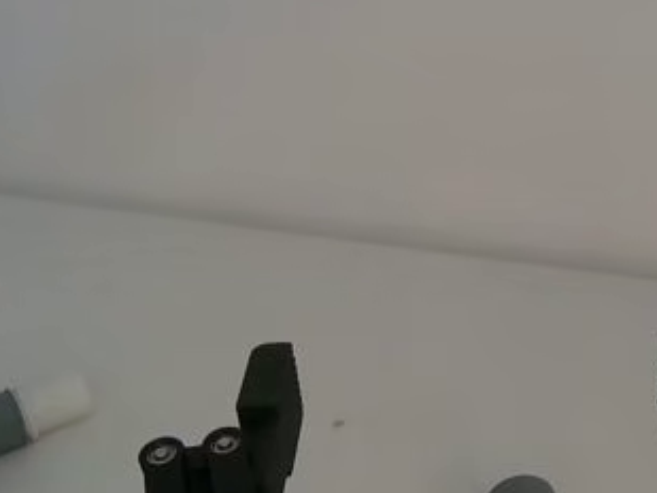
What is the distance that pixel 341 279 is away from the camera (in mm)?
469

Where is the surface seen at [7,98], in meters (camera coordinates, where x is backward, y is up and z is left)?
(-0.543, 0.090, 0.193)

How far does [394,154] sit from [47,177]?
229mm

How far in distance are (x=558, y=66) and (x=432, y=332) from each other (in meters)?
0.159

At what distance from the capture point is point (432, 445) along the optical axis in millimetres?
350

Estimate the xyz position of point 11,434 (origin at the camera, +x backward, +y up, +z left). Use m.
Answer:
(-0.357, -0.077, 0.127)

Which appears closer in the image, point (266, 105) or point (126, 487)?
point (126, 487)

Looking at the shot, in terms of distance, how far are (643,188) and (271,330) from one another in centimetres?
22.5

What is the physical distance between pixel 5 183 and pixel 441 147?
289mm

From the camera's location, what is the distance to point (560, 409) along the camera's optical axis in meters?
0.368

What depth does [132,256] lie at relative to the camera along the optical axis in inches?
19.53

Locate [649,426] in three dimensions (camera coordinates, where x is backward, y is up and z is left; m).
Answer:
(-0.357, -0.081, -0.144)

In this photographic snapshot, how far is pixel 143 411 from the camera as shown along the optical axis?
0.382 m

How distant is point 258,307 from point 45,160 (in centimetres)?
20.0

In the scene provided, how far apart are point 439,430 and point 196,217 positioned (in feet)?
0.847

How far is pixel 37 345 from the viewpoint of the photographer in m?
0.426

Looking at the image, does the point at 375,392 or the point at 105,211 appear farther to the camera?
the point at 105,211

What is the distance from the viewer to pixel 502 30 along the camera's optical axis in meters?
0.440

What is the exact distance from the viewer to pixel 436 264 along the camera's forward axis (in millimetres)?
483

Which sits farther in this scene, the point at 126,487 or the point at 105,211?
the point at 105,211

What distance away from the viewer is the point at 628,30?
1.382 feet
